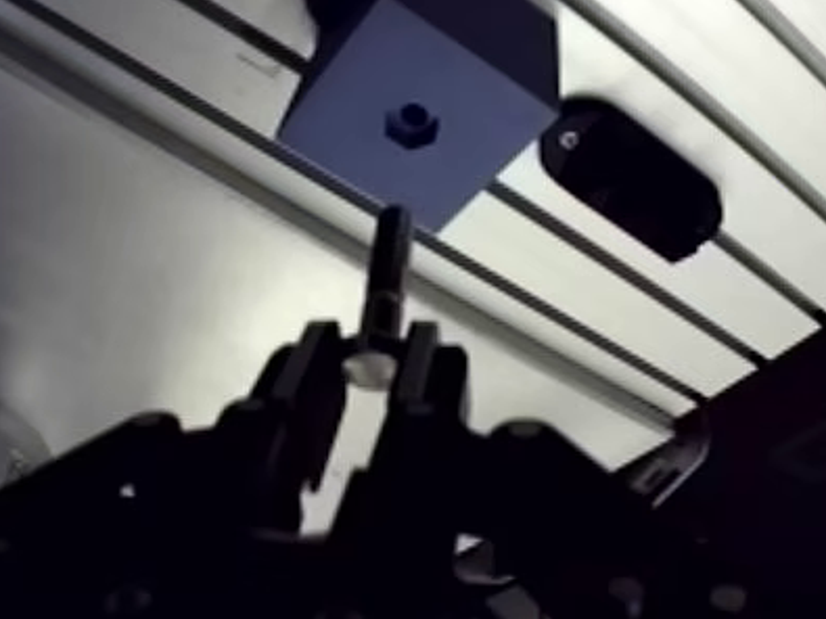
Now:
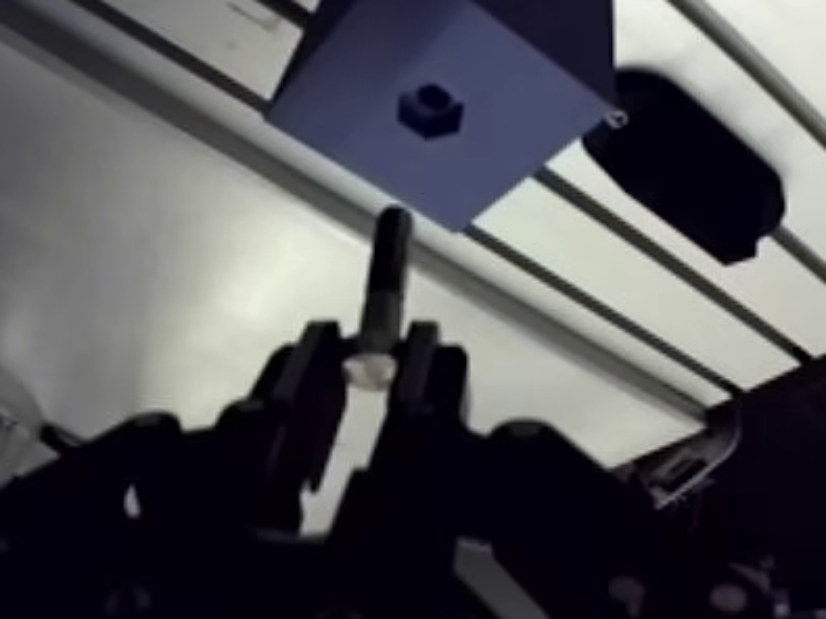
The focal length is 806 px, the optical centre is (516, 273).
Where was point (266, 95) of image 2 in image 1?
[270, 135]
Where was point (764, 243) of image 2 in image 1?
[707, 247]
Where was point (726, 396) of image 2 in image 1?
[692, 405]
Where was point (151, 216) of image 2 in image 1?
[165, 250]
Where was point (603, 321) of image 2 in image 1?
[572, 334]
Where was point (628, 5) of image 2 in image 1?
[572, 41]
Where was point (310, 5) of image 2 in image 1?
[307, 53]
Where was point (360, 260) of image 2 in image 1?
[353, 284]
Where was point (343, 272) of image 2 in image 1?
[337, 295]
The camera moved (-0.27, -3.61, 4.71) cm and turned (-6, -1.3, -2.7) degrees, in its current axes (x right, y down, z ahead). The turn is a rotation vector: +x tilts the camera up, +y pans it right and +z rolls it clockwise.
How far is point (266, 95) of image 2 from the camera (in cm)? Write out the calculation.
Match in image 1: (270, 135)
Lens distortion: too large to triangulate
Depth by eye ~ 31.3 cm
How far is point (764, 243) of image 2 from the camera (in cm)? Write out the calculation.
Match in image 1: (707, 247)
Lens distortion: too large to triangulate
Depth by eye ~ 36.1 cm
